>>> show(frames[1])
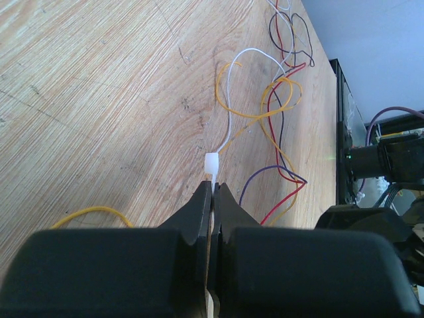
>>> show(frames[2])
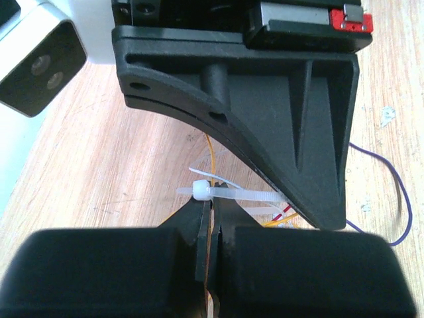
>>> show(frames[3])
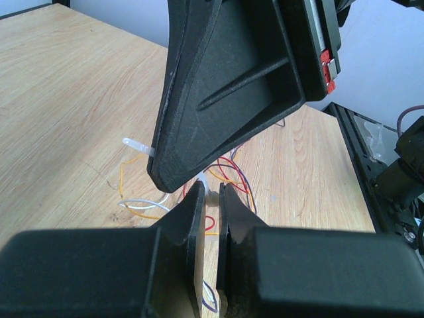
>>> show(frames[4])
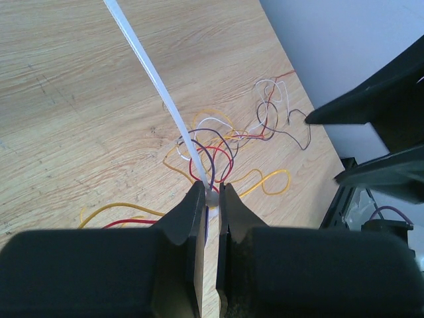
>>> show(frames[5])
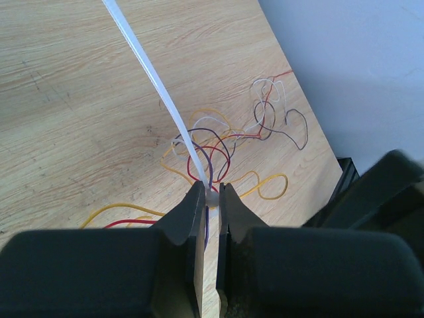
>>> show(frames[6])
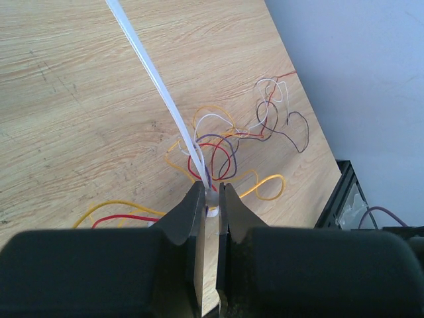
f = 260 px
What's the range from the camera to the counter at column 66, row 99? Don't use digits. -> eleven inches
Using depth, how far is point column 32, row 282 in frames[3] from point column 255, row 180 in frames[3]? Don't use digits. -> fourteen inches
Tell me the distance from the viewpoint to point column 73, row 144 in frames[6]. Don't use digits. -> eleven inches
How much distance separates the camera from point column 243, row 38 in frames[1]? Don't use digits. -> twelve inches
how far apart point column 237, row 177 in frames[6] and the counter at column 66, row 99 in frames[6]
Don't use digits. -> eleven inches
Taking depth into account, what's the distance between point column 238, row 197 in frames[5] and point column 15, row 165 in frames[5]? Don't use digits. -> nine inches
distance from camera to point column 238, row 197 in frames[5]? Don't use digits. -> four inches
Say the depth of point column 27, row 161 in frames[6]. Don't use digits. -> ten inches
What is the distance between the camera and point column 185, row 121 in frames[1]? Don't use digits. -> eight inches
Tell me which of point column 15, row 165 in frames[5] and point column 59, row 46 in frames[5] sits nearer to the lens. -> point column 15, row 165 in frames[5]
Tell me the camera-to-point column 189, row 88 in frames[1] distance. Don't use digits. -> eight inches
